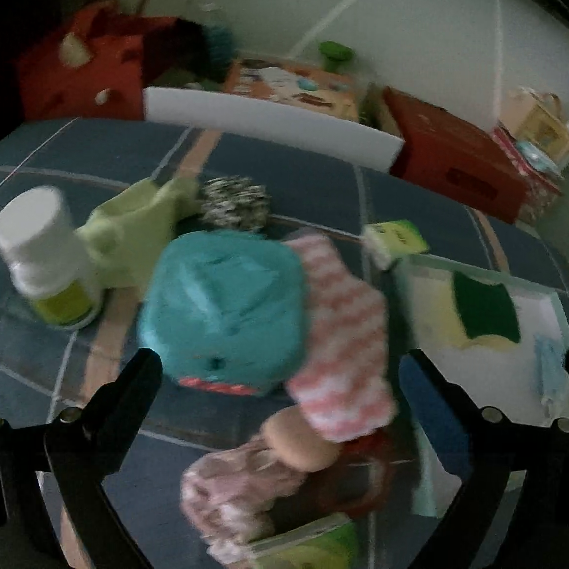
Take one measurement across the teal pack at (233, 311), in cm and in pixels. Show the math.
True span ≈ 7.9 cm
Endpoints: (144, 302), (305, 319)
Span in pixels = sqrt((305 - 144)^2 + (319 - 302)^2) = 162 px
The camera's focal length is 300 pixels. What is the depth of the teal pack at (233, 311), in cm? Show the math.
Depth = focal length * true span / span in pixels = 300 * 7.9 / 162 = 14.6 cm
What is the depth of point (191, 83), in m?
0.414
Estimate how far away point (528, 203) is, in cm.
56.5
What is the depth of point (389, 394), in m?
0.145
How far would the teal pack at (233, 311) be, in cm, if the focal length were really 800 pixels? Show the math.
Depth = focal length * true span / span in pixels = 800 * 7.9 / 162 = 39.0 cm
